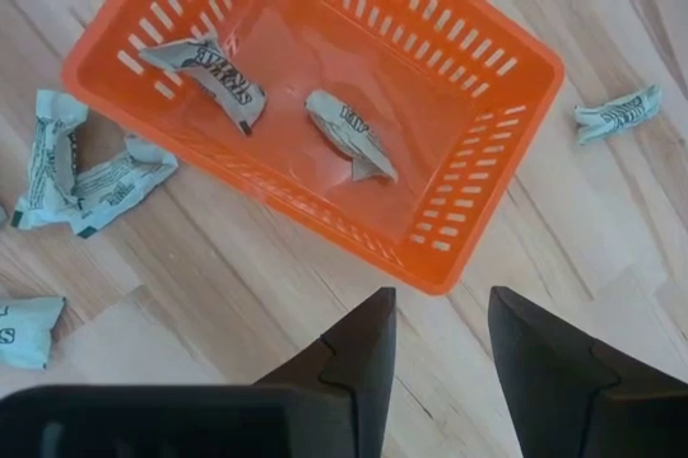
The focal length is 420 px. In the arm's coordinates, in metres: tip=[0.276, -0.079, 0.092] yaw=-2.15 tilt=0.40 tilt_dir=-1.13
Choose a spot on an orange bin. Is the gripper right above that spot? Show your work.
Orange bin: at (433, 260)
Going straight down, the gripper lands at: (403, 276)
Gap right in the picture ≈ 0.018 m
Gap up in the picture ≈ 0.004 m
Picture right, in the arm's axes = (cos(yaw), sin(yaw)) = (cos(-2.15), sin(-2.15)) = (-0.547, -0.837)
Picture up, in the arm's axes = (-sin(yaw), cos(yaw)) = (0.837, -0.547)
Move = gap right × picture right + gap up × picture up = 0.018 × (-0.547, -0.837) + 0.004 × (0.837, -0.547) = (-0.006, -0.017) m
New position = tip + move = (0.276, -0.079) + (-0.006, -0.017) = (0.270, -0.096) m
Length of the move = √((-0.006)² + (-0.017)²) = 0.018 m
Lined up (within 0.02 m)? 0.018 < 0.02, so yes
